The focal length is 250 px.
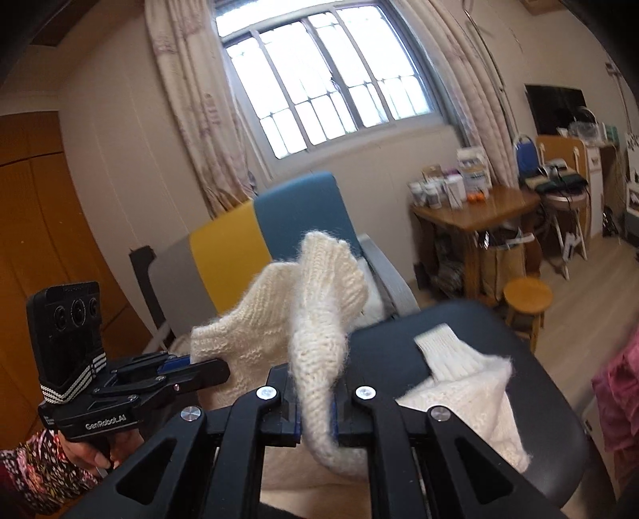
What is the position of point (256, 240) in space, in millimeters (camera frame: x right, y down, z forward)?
(-260, -173, 1088)

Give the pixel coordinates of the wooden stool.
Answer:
[527,298]

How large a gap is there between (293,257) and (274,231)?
5.65 inches

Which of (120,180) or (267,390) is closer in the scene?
(267,390)

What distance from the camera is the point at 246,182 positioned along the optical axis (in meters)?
1.140

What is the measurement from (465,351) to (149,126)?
179.1 cm

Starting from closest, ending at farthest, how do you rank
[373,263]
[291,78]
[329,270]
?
[329,270] < [373,263] < [291,78]

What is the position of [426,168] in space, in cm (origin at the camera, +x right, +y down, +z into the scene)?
(62.6, -61.2, 116.7)

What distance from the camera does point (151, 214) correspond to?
4.130ft

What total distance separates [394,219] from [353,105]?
73.1cm

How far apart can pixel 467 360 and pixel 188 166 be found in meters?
1.501

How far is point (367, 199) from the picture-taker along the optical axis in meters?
1.302

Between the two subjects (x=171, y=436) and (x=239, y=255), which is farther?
(x=239, y=255)

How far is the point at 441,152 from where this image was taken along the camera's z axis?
3.817 ft

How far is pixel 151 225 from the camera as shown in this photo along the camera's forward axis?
1.288 meters

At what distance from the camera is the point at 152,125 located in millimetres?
1026

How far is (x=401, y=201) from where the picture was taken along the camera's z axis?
1.299 m

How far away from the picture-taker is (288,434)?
2.61 inches
